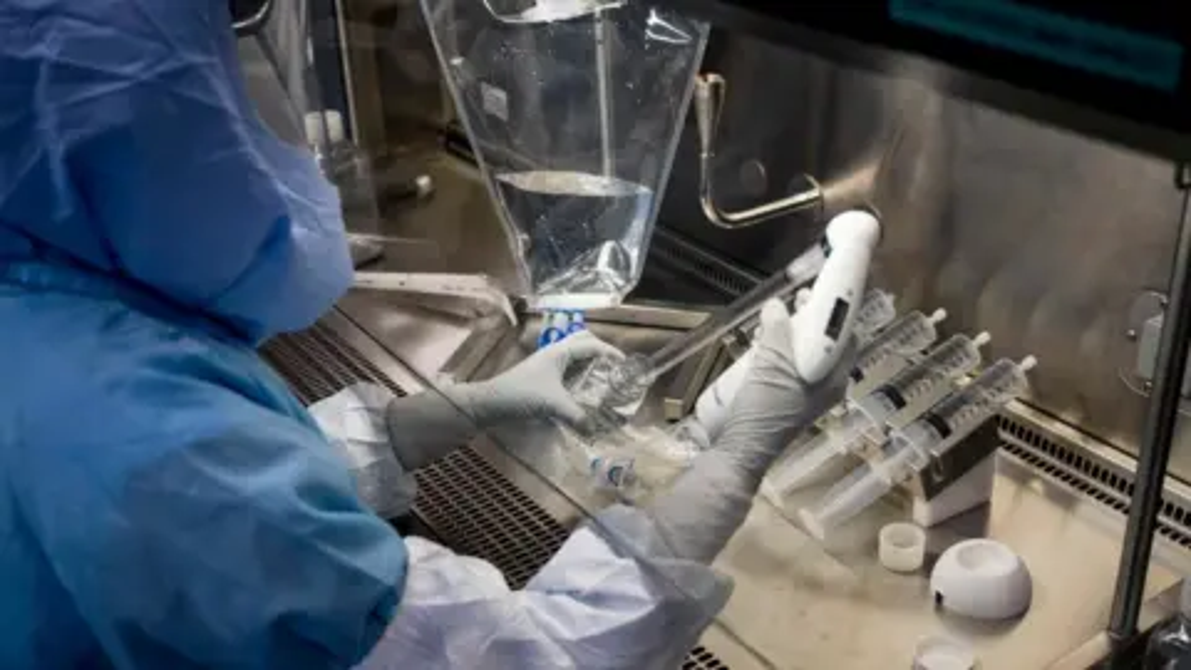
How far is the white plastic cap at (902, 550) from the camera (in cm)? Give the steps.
Opposite edges: (902, 521), (902, 573)
Physical size ≈ 4.8 cm
Size in pixels = 573 − 521 = 52 px
Focal length ≈ 1340 px
Distance = focal length × physical size ÷ size in pixels = 1340 × 4.8 ÷ 52 = 123.7 cm
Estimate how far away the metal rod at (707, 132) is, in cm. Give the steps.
Opposite edges: (695, 76), (814, 207)
Physical size ≈ 21.4 cm
Size in pixels = √((814 − 695)² + (207 − 76)²) = 177 px
Distance = focal length × physical size ÷ size in pixels = 1340 × 21.4 ÷ 177 = 162.0 cm
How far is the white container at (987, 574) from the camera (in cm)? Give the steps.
Opposite edges: (929, 580), (1031, 580)
Physical size ≈ 9.1 cm
Size in pixels = 1031 − 929 = 102 px
Distance = focal length × physical size ÷ size in pixels = 1340 × 9.1 ÷ 102 = 119.5 cm
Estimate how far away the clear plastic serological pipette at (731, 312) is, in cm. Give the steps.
Opposite edges: (647, 374), (827, 253)
Physical size ≈ 24.0 cm
Size in pixels = √((827 − 647)² + (374 − 253)²) = 217 px
Distance = focal length × physical size ÷ size in pixels = 1340 × 24.0 ÷ 217 = 148.2 cm
